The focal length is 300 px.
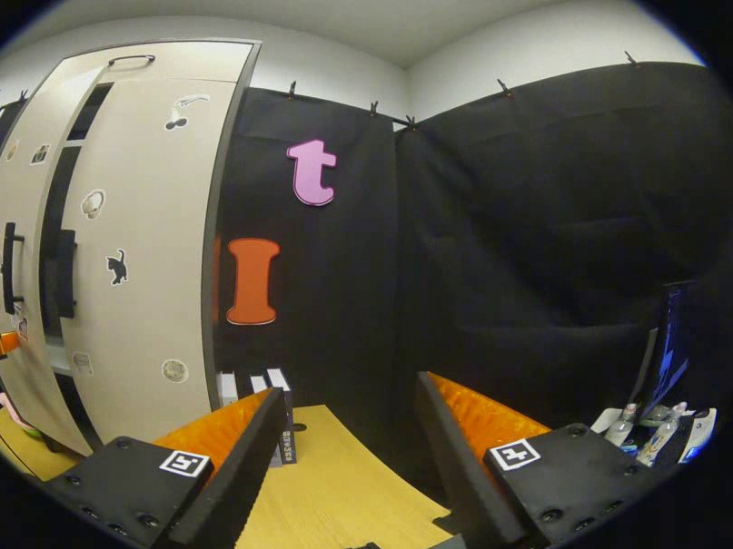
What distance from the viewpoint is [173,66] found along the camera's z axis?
31.7cm

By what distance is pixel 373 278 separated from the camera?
1.130 meters

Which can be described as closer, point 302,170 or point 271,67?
point 302,170

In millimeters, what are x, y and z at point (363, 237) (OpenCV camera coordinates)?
(-9, -163, 1109)

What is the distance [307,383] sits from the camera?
3.299 feet

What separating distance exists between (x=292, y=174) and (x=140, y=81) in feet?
2.282

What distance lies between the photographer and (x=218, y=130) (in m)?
0.388

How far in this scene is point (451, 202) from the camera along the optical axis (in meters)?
1.051

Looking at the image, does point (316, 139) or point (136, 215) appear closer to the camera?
point (136, 215)

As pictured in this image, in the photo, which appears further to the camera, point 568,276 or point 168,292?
point 568,276

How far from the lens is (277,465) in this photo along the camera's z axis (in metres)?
0.571

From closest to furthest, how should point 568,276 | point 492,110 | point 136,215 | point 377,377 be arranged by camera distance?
point 136,215
point 568,276
point 492,110
point 377,377

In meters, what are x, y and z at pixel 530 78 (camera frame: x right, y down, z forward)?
(1.010, -1.268, 1.109)

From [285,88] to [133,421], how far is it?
141.1 centimetres

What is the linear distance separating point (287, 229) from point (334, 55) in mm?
1865

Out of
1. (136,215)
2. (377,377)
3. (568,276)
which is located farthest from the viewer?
(377,377)

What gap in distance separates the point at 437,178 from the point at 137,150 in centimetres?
105.6

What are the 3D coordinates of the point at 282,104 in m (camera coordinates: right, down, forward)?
(-0.331, -0.784, 0.952)

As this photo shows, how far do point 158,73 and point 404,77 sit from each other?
236.2 cm

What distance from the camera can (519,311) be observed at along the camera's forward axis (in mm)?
835

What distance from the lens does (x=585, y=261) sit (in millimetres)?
669

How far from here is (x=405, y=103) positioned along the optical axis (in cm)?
193.2

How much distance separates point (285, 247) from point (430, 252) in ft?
1.791
